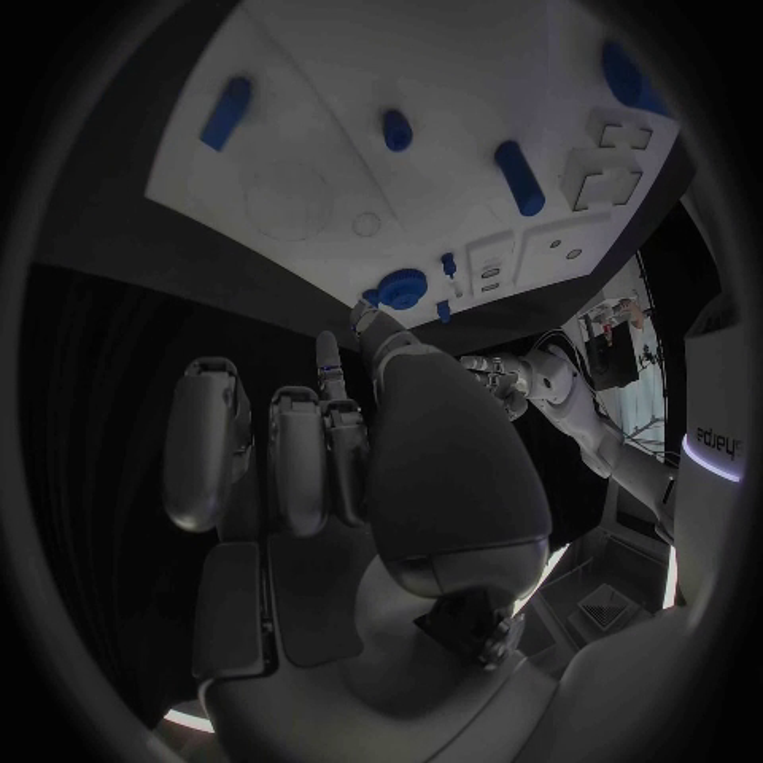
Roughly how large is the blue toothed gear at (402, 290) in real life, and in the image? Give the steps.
Actual span ~ 4.3 cm
Edge pixels: (402, 271), (402, 309)
Apparent span = 309 - 271 = 38 px
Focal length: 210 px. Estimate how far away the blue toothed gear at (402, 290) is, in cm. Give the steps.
Depth = focal length * actual span / apparent span = 210 * 4.3 / 38 = 23.8 cm
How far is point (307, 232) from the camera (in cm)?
15.2
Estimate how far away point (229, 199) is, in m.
0.103
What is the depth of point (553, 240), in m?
0.167
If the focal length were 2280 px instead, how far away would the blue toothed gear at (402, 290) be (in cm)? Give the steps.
Depth = focal length * actual span / apparent span = 2280 * 4.3 / 38 = 258.0 cm
